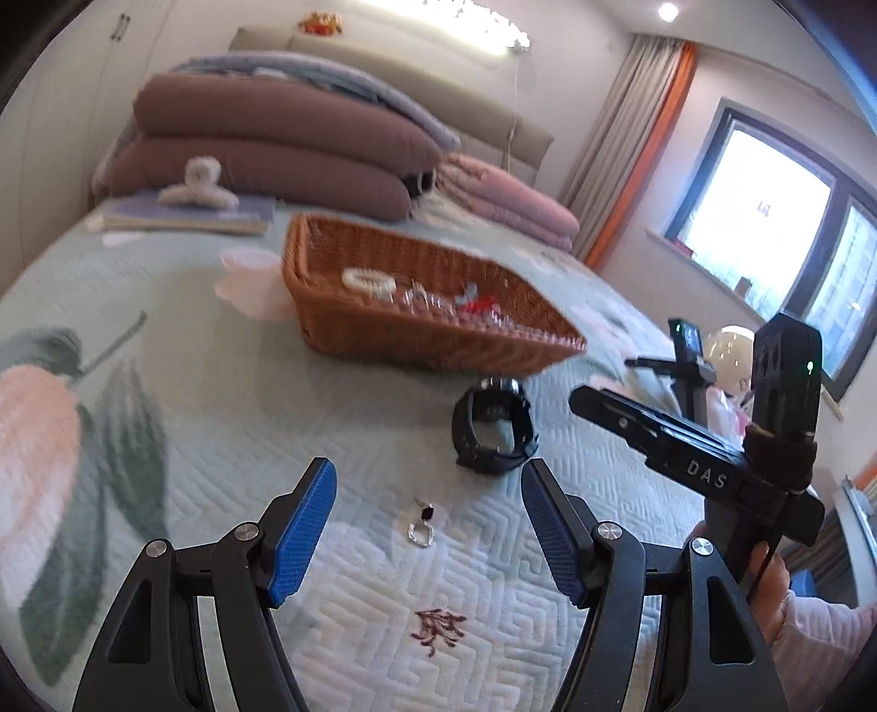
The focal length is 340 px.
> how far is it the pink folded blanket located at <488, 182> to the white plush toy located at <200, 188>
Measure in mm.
1125
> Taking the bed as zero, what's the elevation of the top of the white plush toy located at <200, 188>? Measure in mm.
81
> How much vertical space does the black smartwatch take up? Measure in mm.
43
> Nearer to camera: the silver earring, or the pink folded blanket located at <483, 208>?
silver earring
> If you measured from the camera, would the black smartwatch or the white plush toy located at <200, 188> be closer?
black smartwatch
